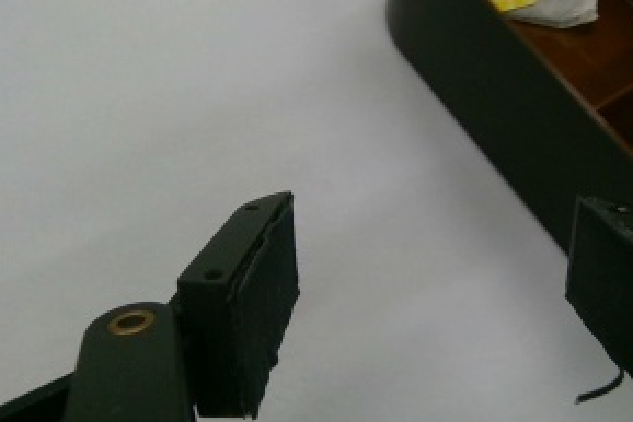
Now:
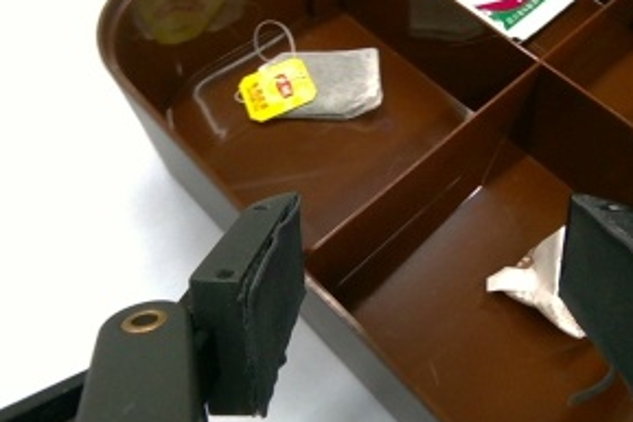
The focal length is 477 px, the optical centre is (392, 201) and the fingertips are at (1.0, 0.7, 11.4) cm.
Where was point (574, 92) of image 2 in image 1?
out of view
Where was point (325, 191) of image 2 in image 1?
[526, 92]
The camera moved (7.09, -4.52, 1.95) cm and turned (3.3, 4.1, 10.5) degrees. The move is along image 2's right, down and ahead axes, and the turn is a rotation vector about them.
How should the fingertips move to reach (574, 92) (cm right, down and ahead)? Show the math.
In image 1: out of view, so can't triangulate
Depth: about 18.5 cm
Right of the camera = (x - centre x) * depth / focal length = (574 - 392) * 18.5 / 477 = 7.1 cm
Down from the camera = (y - centre y) * depth / focal length = (92 - 201) * 18.5 / 477 = -4.2 cm
From the fingertips = (right, down, depth) - fingertips = (7.1, -4.2, 18.5) - (1.0, 0.7, 11.4) = (6.1, -4.9, 7.1) cm
Between the fingers? no
